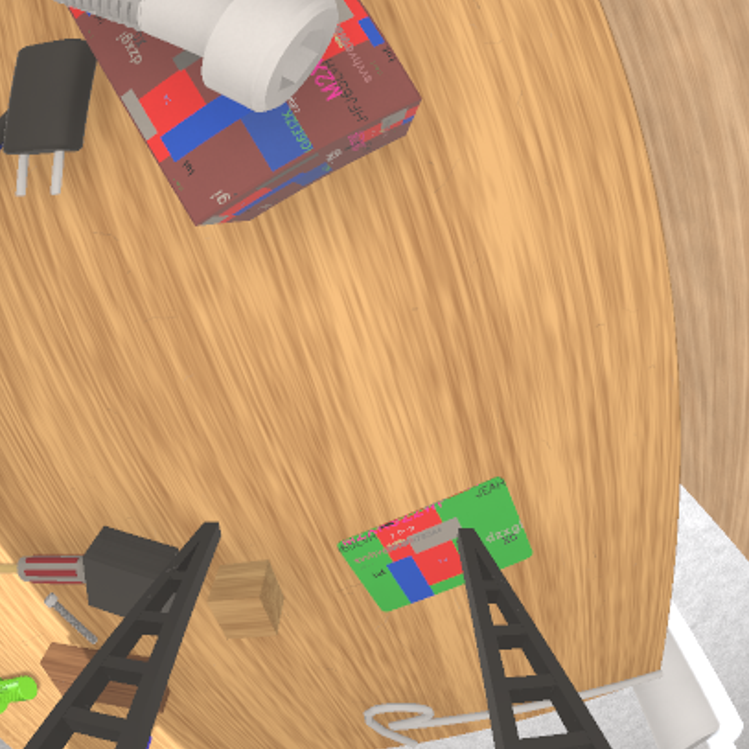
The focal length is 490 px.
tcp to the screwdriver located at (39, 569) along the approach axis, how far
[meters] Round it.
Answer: 0.05 meters
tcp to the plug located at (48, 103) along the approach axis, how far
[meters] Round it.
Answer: 0.05 meters
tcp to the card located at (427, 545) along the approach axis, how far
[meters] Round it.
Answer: 0.07 meters
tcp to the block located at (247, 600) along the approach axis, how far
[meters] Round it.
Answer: 0.04 meters
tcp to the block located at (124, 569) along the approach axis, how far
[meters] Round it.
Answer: 0.04 meters
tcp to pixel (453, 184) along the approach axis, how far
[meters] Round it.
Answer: 0.07 meters
